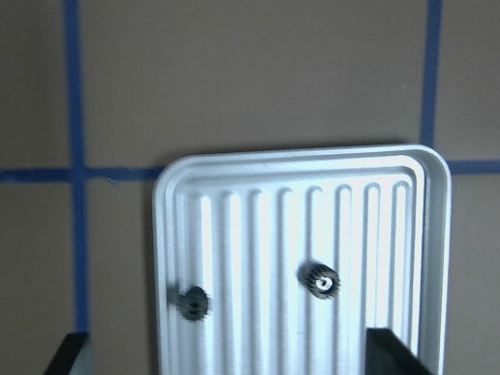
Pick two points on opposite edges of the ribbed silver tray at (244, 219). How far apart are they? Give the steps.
Real size: about 20.9 cm
Edges: (156, 284), (447, 275)
Apparent size = sqrt((447 - 156)^2 + (284 - 275)^2) = 291 px
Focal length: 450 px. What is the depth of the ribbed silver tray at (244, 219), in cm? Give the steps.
Distance from the camera = focal length * real size / apparent size = 450 * 20.9 / 291 = 32.3 cm
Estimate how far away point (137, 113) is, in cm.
30.1
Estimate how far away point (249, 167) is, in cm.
30.7
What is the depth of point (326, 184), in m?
0.312
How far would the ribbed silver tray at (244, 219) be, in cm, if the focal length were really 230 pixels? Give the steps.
Distance from the camera = focal length * real size / apparent size = 230 * 20.9 / 291 = 16.5 cm
